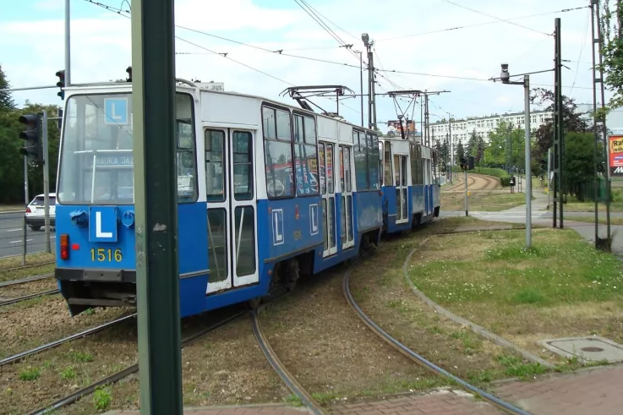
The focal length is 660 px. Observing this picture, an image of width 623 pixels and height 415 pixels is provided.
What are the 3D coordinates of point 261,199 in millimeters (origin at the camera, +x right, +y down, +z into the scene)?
(-689, -105, 9085)

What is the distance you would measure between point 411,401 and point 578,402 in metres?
1.43

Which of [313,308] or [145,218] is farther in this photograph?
[313,308]

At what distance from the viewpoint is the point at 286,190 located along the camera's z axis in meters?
10.1

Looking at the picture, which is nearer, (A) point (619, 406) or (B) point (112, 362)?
(A) point (619, 406)

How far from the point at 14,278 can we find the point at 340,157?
24.1ft

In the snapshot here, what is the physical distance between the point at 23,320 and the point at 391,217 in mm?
12759

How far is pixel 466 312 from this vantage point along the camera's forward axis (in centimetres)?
960

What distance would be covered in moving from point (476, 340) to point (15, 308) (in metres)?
7.01

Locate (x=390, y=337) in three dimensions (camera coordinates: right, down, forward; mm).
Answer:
(1003, 1645, 8343)

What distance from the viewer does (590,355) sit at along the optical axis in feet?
23.8

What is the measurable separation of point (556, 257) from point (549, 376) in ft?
30.1

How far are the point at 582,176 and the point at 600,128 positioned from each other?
3.55 meters

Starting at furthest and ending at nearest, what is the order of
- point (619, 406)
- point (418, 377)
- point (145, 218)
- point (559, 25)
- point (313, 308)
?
point (559, 25)
point (313, 308)
point (418, 377)
point (619, 406)
point (145, 218)

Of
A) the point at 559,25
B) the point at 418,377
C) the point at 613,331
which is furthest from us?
the point at 559,25

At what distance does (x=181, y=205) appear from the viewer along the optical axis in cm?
772

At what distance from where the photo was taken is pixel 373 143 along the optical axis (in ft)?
55.2

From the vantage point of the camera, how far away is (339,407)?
5634 mm

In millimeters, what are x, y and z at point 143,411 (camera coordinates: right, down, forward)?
(-1012, 1225, 3954)

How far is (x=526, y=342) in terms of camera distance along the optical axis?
7.86 metres

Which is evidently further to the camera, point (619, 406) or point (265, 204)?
point (265, 204)

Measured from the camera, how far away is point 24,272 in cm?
1485

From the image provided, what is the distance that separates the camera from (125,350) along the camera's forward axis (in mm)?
7706
